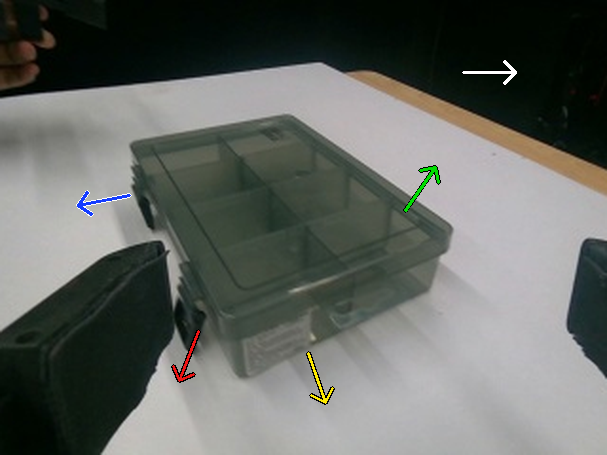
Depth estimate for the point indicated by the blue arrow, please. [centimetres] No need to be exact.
33 centimetres.

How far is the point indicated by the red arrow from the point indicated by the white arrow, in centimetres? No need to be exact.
158 centimetres.

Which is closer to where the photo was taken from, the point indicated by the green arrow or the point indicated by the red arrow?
The point indicated by the red arrow.

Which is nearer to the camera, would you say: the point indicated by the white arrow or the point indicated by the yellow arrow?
The point indicated by the yellow arrow.

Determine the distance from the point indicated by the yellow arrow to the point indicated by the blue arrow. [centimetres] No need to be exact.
25 centimetres.

